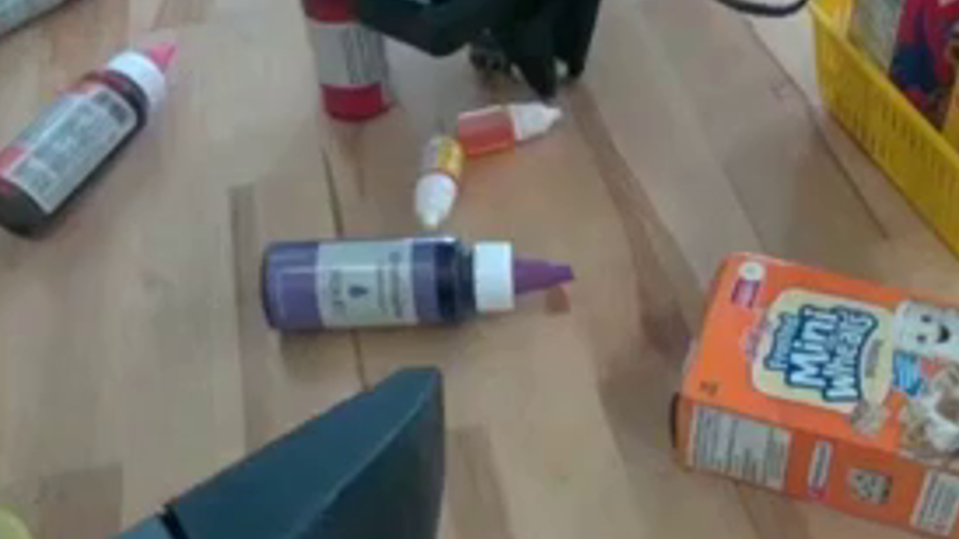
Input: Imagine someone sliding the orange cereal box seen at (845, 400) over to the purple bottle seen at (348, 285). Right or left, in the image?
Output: left
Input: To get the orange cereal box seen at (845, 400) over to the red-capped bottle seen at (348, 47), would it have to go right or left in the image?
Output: left
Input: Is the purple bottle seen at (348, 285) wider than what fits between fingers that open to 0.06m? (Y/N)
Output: N
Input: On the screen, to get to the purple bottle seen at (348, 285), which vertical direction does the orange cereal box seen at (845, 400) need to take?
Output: up
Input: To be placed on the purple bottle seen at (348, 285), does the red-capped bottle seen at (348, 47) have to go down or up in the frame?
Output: down
